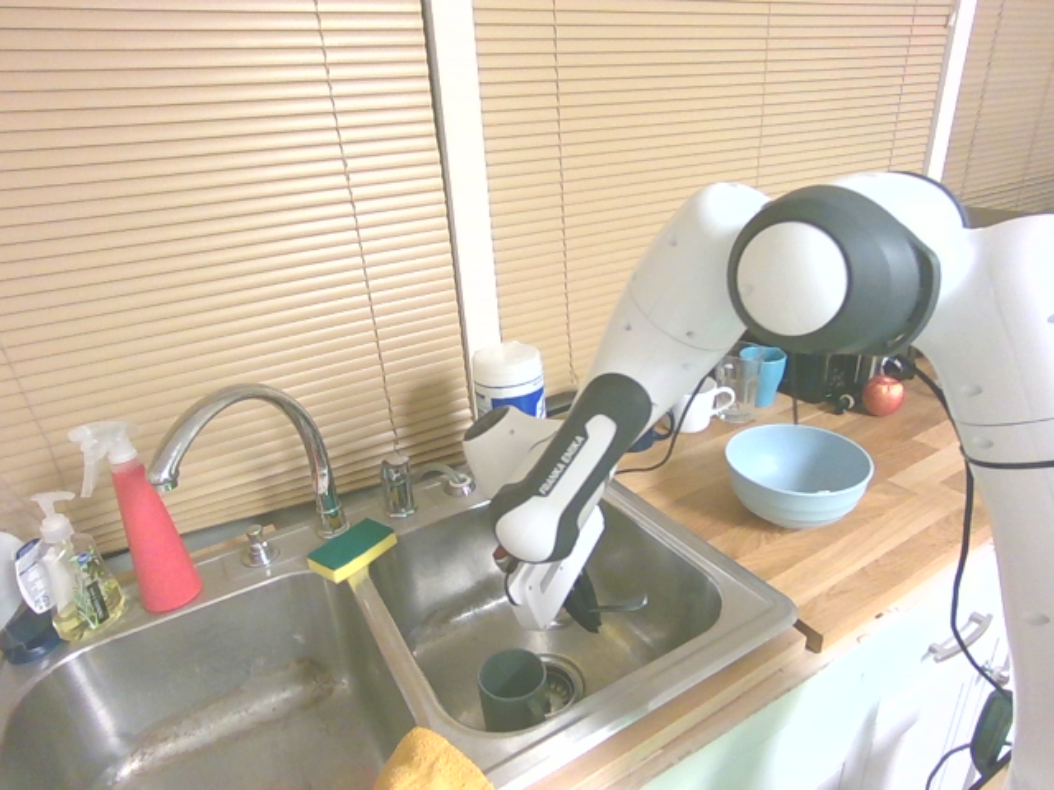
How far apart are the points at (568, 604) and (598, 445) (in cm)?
37.3
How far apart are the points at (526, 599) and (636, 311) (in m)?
0.398
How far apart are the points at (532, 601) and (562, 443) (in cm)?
27.5
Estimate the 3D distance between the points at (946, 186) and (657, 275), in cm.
20.8
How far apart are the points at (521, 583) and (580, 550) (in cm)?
12.2
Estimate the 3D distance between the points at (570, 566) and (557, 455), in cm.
29.9
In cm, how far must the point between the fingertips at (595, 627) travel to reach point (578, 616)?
4.2
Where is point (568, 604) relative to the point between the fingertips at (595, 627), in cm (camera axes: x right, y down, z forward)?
-3.9, -4.3, -3.5
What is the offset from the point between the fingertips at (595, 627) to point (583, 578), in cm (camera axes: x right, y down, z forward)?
-1.8, -7.5, -2.5
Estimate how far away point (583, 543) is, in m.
0.883
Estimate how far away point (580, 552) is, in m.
0.874
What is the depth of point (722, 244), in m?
0.488
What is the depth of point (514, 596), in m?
0.782
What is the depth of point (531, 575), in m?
0.789
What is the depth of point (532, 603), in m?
0.784
